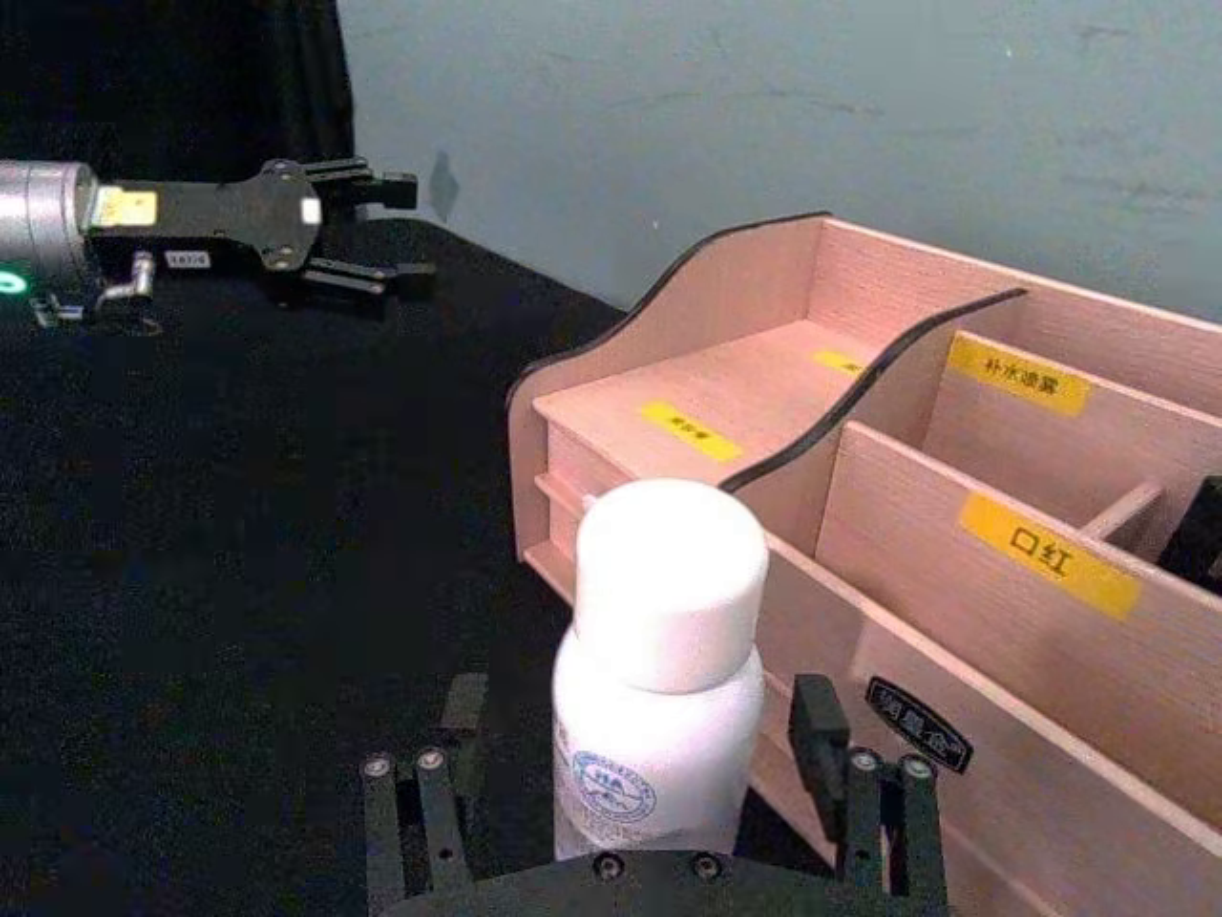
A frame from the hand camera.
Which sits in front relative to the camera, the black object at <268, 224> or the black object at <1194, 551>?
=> the black object at <1194, 551>
